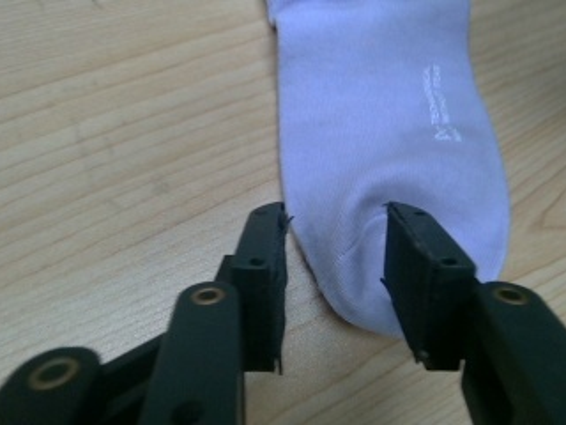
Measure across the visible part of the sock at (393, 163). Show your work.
Physical size ~ 8.2 cm
Edge pixels: (281, 172), (500, 155)
Size in the image = sqrt((500 - 281)**2 + (172 - 155)**2) = 220 px
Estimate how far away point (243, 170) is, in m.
0.137
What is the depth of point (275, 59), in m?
0.159
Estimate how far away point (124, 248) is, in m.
0.123
